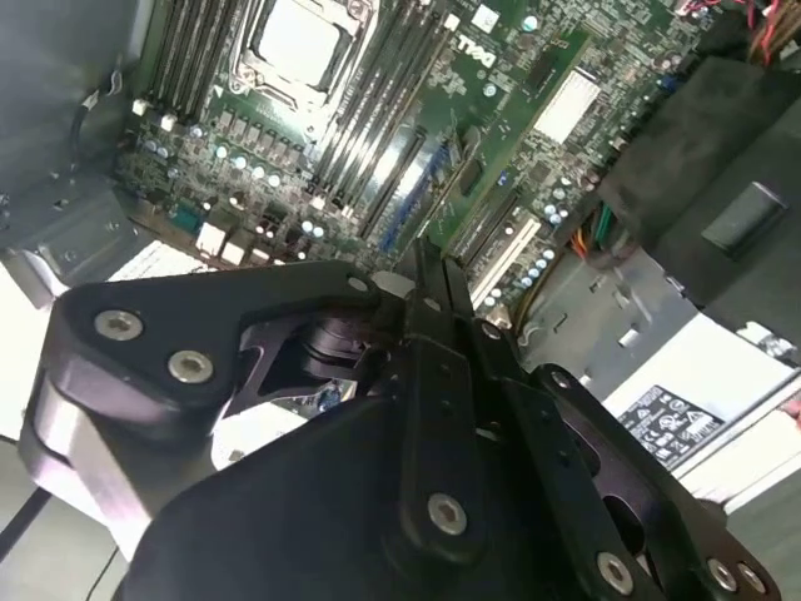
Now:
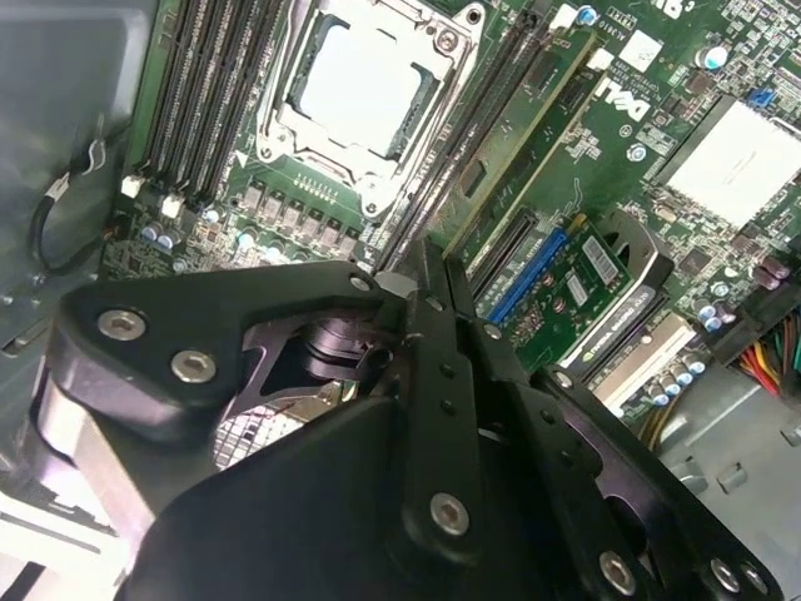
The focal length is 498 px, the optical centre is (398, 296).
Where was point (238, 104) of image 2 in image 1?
[216, 51]
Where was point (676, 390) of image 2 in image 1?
[536, 273]
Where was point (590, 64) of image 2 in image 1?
[445, 24]
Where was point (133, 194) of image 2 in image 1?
[140, 113]
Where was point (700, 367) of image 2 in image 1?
[551, 254]
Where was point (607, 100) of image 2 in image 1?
[467, 52]
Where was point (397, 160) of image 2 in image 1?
[326, 92]
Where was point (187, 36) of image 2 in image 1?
[181, 1]
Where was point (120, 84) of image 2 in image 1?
[133, 33]
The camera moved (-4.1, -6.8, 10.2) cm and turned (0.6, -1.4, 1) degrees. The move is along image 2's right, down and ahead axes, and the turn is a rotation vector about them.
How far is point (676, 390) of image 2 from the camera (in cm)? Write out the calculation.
Same point in image 1: (536, 273)
Lens distortion: small
With the camera's turn undone = (536, 273) rotated by (-0.6, 1.4, -1) degrees = (549, 276)
Disparity in x = 549 - 676 = -127 px
Pixels from centre = 549 - 398 = 151 px
Depth = (focal length * move right - pixels from centre * move ahead) / disparity = (498 * (-4.1) - 151 * 10.2) / (-127) = (-2041.8 - 1540.2) / (-127) = -3582 / (-127) = 28.2 cm
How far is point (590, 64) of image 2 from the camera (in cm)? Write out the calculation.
Same point in image 1: (445, 24)
Lens distortion: small
With the camera's turn undone = (445, 24) rotated by (-0.6, 1.4, -1) degrees = (452, 29)
Disparity in x = 452 - 590 = -138 px
Pixels from centre = 452 - 398 = 54 px
Depth = (focal length * move right - pixels from centre * move ahead) / disparity = (498 * (-4.1) - 54 * 10.2) / (-138) = (-2041.8 - 550.8) / (-138) = -2592.6 / (-138) = 18.8 cm
